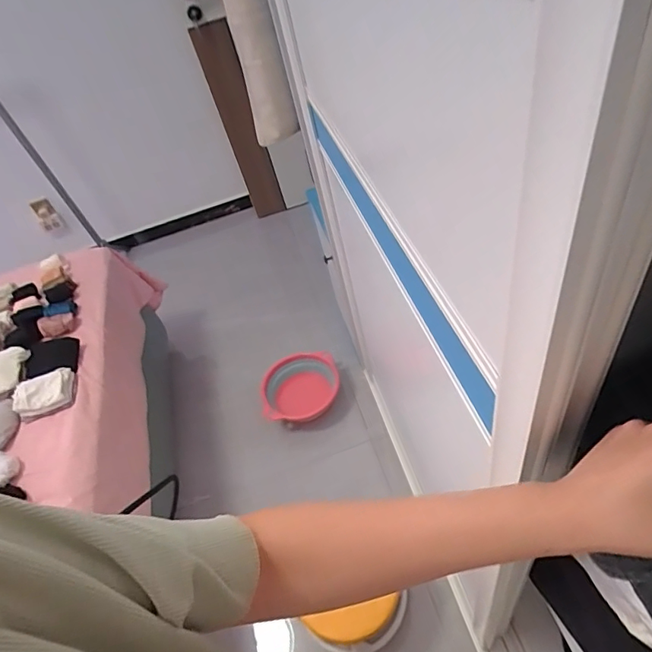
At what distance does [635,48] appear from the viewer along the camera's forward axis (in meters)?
0.156

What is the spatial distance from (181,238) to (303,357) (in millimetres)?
1418

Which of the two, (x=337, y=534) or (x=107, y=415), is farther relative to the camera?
(x=107, y=415)

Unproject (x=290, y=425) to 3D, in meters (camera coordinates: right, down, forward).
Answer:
(-0.125, 0.354, 1.671)

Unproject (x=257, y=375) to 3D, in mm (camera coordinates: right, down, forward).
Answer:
(-315, 228, 2161)

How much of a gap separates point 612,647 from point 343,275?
102.0 cm

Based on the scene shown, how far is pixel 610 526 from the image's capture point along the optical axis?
0.878ft

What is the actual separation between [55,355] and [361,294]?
874 millimetres

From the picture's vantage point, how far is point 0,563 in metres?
0.206

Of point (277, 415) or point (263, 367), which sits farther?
point (263, 367)

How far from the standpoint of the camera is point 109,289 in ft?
5.126

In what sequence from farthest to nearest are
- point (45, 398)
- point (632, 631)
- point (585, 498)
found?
point (45, 398), point (632, 631), point (585, 498)

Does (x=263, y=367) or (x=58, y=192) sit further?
(x=58, y=192)

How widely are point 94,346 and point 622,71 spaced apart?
1.448 metres

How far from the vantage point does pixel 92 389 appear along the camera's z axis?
1225mm

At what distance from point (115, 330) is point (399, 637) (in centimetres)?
124.4

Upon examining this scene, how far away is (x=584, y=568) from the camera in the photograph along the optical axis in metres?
0.624

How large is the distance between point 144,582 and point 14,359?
124.9 centimetres

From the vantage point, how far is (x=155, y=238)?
2.718 meters

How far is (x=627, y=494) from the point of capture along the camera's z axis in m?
0.267

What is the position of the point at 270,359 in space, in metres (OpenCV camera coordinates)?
(-0.254, 0.153, 2.177)

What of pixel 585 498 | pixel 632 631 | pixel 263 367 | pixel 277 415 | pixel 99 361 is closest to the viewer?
pixel 585 498

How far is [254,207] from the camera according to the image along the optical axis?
2.642m
